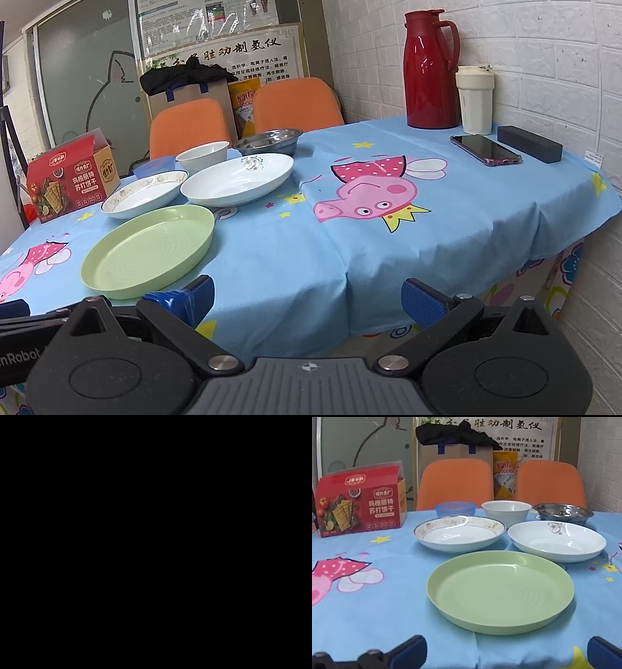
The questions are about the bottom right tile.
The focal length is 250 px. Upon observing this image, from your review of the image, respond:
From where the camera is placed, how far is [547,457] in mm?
1543

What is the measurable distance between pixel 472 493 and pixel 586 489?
0.771 meters

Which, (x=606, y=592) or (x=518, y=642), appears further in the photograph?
(x=606, y=592)

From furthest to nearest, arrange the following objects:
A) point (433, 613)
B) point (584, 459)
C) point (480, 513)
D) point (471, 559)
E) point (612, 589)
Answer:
1. point (584, 459)
2. point (480, 513)
3. point (471, 559)
4. point (612, 589)
5. point (433, 613)

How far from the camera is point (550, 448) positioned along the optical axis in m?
1.517

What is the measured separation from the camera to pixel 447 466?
3.737 feet

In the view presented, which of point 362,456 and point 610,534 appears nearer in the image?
point 610,534

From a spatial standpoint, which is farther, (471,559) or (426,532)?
(426,532)

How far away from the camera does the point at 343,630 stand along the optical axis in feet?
0.802

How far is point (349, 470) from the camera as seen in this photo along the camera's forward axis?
58.7 cm

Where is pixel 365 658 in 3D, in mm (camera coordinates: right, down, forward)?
(-44, 45, 88)

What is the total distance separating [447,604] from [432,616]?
2.7 cm

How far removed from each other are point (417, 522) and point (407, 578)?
294 millimetres

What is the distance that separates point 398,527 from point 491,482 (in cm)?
63.4

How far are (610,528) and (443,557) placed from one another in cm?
44.0

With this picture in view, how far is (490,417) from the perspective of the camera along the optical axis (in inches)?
57.50

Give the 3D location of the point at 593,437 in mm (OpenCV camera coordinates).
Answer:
(725, -670, 1263)

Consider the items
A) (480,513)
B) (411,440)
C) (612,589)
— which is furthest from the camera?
(411,440)

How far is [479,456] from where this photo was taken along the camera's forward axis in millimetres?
1384

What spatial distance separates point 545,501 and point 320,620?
1093 millimetres

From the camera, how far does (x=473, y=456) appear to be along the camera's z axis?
4.536 ft

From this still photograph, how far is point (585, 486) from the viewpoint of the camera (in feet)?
4.623

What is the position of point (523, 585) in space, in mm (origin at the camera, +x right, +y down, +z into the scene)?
(74, 56, 316)
